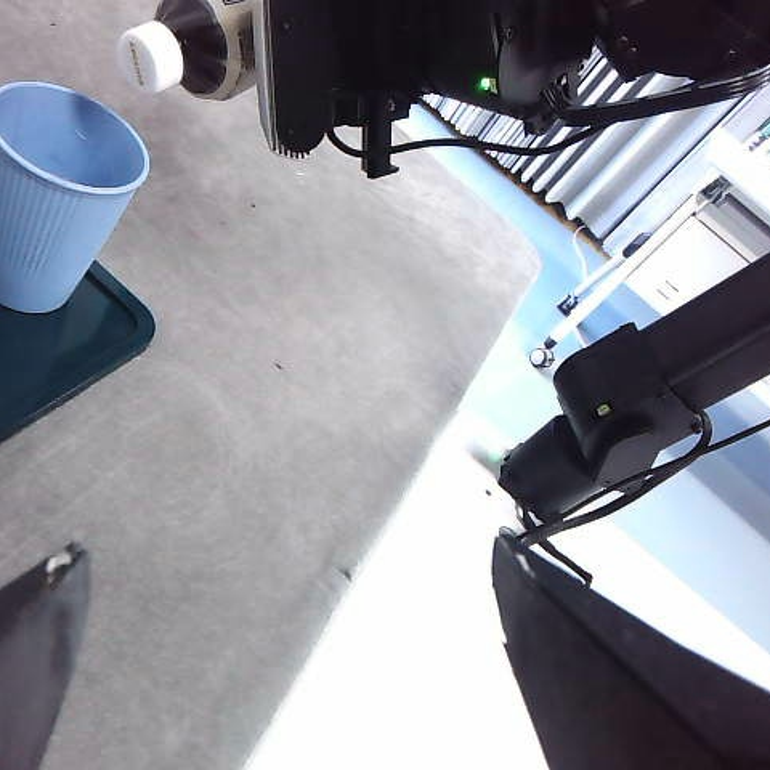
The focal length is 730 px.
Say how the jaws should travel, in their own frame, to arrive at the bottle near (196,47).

left: 4.3 centimetres, up: 9.8 centimetres, forward: 24.6 centimetres

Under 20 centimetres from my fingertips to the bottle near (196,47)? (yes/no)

no

